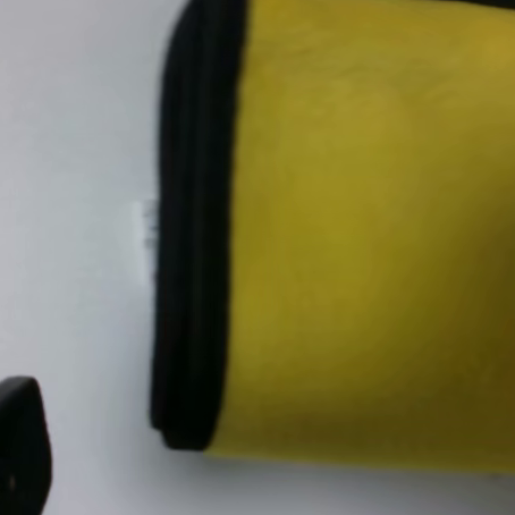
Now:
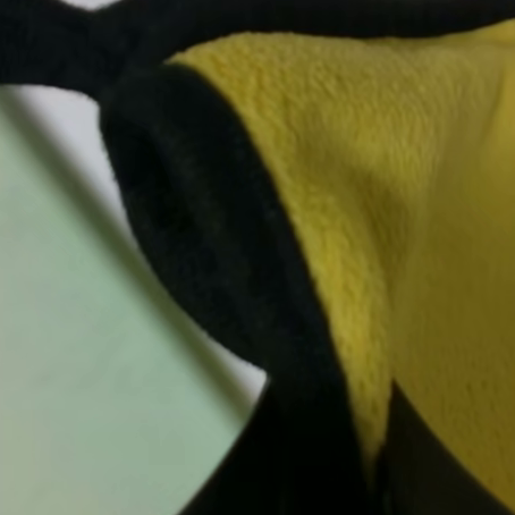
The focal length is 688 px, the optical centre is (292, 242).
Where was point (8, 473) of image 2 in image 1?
out of view
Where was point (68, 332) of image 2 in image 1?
out of view
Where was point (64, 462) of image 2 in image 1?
out of view
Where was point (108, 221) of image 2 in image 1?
out of view
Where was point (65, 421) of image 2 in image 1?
out of view
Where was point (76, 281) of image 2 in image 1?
out of view
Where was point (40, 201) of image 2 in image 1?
out of view
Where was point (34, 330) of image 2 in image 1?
out of view
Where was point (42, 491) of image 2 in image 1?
out of view
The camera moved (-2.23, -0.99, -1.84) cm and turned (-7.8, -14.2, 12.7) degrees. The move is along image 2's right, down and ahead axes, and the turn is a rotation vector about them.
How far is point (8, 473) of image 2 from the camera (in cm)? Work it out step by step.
In image 1: out of view, so can't triangulate
Estimated depth ≈ 24.7 cm
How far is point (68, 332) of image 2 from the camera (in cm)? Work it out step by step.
In image 1: out of view, so can't triangulate
Estimated depth ≈ 23.6 cm
